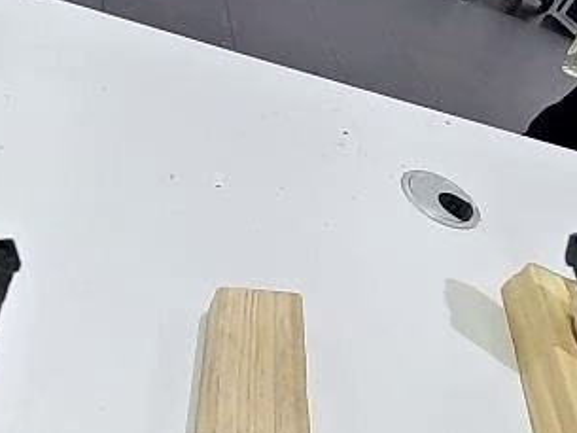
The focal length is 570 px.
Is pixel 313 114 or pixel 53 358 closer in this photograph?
pixel 53 358

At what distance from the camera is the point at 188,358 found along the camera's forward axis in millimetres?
220

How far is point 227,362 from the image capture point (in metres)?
0.210

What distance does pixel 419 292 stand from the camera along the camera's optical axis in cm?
30.2

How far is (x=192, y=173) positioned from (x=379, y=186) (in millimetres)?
126

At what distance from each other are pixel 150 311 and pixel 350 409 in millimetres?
90

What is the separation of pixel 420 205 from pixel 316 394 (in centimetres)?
18.5

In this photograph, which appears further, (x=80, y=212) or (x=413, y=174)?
(x=413, y=174)

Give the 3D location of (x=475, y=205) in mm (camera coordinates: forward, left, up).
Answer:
(403, -135, 8)

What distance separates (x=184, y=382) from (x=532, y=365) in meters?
0.171

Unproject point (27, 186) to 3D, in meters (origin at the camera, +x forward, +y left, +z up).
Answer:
(0.265, 0.114, 0.013)

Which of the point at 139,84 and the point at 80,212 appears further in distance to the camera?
the point at 139,84

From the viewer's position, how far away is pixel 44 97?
32.1cm

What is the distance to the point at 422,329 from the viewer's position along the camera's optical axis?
27.9 centimetres

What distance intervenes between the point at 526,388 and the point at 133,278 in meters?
0.190

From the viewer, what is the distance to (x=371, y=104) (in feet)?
1.553

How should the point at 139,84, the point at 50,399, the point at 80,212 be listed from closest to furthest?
the point at 50,399 < the point at 80,212 < the point at 139,84

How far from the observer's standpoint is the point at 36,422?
0.184 metres

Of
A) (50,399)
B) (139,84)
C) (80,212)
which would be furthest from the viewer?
(139,84)

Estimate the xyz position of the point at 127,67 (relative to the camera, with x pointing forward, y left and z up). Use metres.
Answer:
(0.377, 0.100, 0.093)

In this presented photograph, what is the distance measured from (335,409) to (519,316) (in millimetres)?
134

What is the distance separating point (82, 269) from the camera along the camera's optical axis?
9.39 inches

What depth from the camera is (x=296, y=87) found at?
0.444 meters
